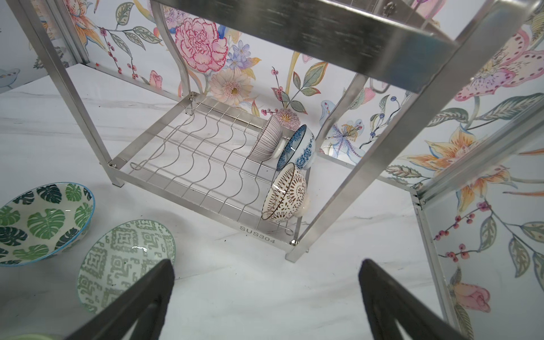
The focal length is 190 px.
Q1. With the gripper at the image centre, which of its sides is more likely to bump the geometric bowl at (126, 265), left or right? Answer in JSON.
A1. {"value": "left"}

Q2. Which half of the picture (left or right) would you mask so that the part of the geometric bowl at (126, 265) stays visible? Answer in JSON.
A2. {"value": "right"}

